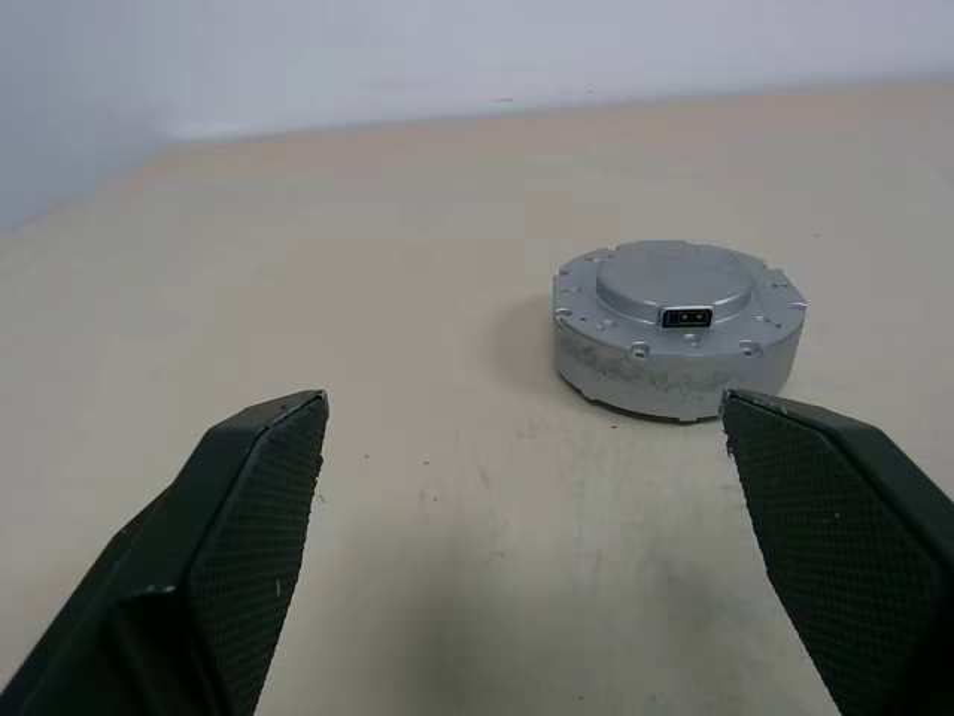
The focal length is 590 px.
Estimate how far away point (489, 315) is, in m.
0.250
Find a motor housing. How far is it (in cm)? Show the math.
Position in the image: (658, 381)
Opposite edges: (553, 311), (796, 348)
Size in the image = √((796 − 553)² + (348 − 311)²) = 246 px
True size ≈ 7.7 cm
Distance from the camera = focal length × true size ÷ size in the image = 590 × 7.7 ÷ 246 = 18.5 cm
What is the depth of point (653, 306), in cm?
17.9
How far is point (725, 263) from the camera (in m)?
0.198
